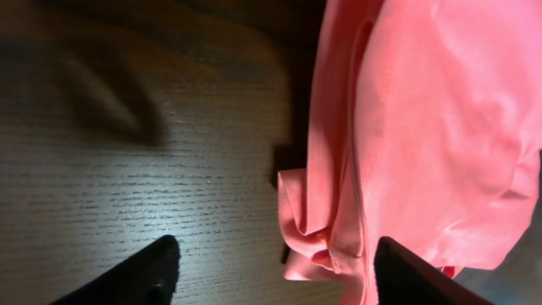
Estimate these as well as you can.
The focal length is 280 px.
In the gripper's frame of reference, is the pink cloth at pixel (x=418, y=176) up or down from the jaws' axis, and how much (mm)? Answer: 5 up
For the next grasp on the pink cloth, shift left or shift right? Answer: right
What is the projected distance from the fingertips to the pink cloth along the approach direction (mm)? Number only. Answer: 41
